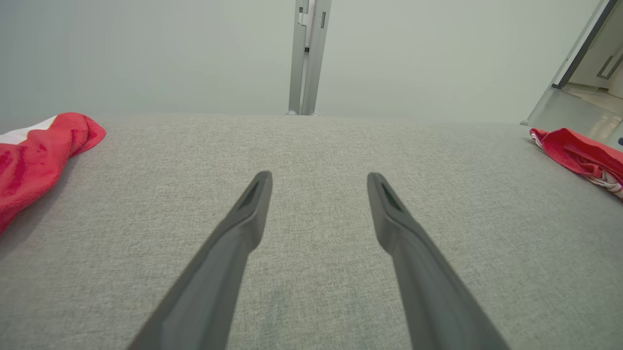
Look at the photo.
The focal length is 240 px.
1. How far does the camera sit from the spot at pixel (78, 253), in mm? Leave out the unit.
151
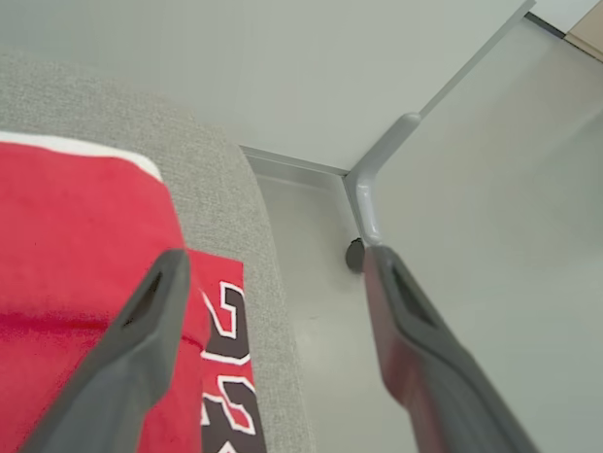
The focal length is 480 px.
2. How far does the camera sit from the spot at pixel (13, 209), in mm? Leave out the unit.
157
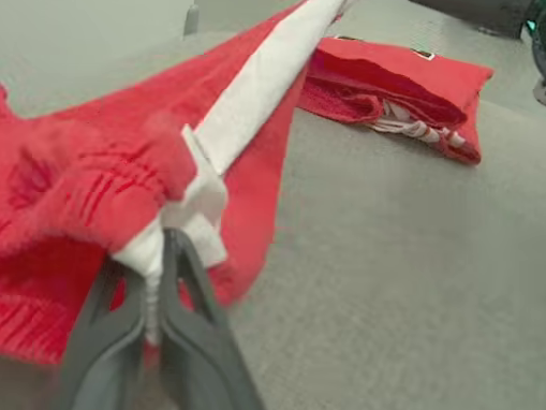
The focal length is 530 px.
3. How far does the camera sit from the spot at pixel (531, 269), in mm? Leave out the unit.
315
